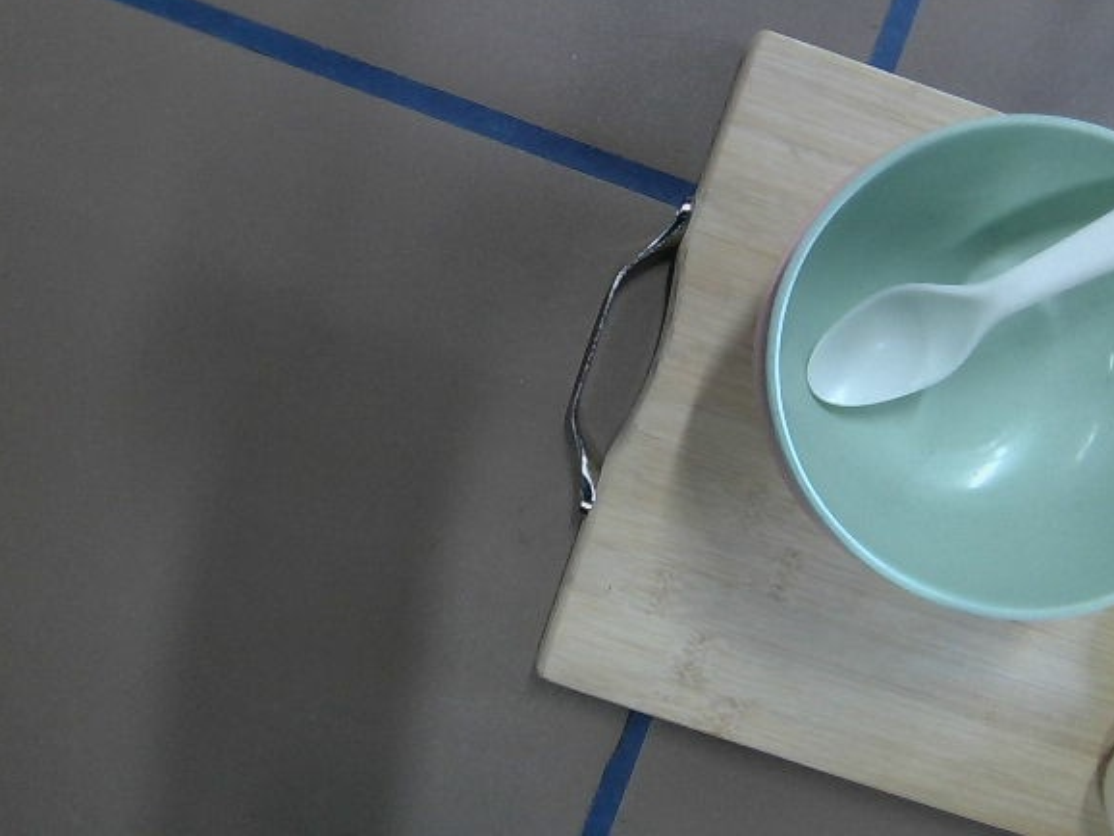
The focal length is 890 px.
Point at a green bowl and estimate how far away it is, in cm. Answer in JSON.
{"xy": [1014, 490], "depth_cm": 28.2}
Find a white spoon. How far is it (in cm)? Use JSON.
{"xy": [910, 334], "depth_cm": 27.4}
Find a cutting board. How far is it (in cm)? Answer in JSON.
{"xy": [714, 613], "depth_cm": 31.4}
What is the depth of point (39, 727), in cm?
31.9
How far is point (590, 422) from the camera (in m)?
0.32
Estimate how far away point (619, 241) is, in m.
0.32
